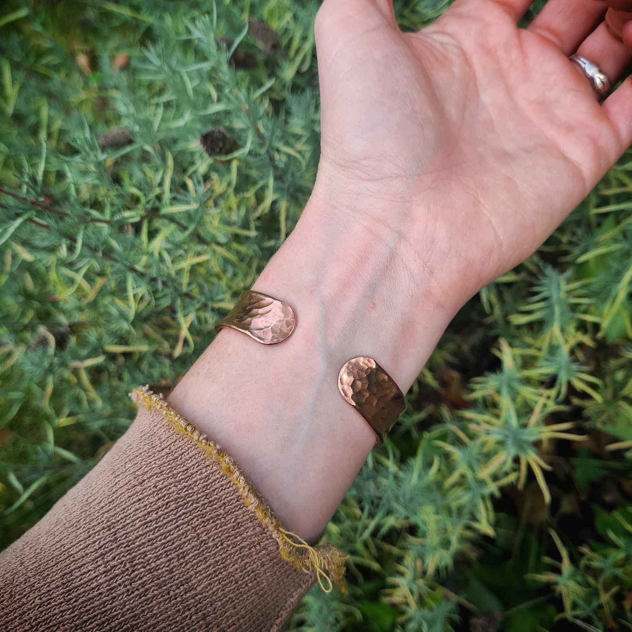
The silver ring at (x=593, y=75) lies at roughly 16.0 cm from the camera.
In the depth comparison of the spot at pixel (x=64, y=536) and the copper cuff bracelet at (x=351, y=375), the closer one is the spot at pixel (x=64, y=536).
The distance between the lens and the spot at pixel (x=249, y=313) is 14.2 cm.
Relative to the camera, the spot at pixel (x=548, y=147) sits at a depth of 16.0 cm.
The camera's distance to the spot at pixel (x=416, y=72) comes out to 15.2 cm.
